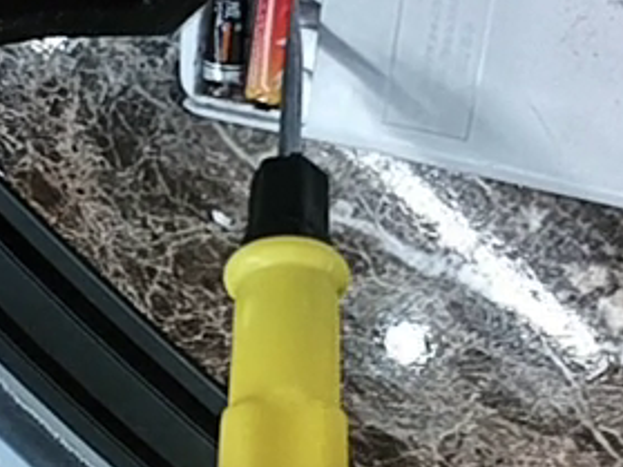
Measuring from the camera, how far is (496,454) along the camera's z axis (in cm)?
20.2

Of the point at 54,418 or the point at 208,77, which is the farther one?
the point at 54,418

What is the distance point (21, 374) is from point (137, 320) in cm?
5.3

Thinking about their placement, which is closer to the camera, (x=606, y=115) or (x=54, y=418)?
(x=606, y=115)

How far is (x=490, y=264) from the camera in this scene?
7.11 inches

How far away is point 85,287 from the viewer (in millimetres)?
217

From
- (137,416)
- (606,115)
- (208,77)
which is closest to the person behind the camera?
(606,115)

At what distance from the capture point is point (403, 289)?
0.622 feet

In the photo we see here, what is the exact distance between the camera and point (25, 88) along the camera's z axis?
0.644 feet

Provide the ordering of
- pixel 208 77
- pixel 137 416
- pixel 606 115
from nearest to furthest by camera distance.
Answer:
1. pixel 606 115
2. pixel 208 77
3. pixel 137 416

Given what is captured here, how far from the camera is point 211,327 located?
21.0cm

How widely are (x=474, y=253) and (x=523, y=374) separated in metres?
0.036

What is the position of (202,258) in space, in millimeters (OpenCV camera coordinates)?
(-29, 7, 202)

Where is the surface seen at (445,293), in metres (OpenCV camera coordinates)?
(0.033, 0.015, 0.187)

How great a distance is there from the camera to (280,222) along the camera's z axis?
0.115 m

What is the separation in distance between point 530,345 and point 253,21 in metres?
0.103

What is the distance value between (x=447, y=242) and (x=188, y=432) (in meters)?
0.102

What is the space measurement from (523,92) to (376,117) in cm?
3.1

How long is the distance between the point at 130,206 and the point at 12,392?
3.43 inches

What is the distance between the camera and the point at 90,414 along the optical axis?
0.237 metres

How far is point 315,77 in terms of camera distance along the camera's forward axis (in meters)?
0.156

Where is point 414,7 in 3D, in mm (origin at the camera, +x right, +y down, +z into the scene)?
(20, -44, 145)

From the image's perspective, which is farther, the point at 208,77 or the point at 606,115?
the point at 208,77
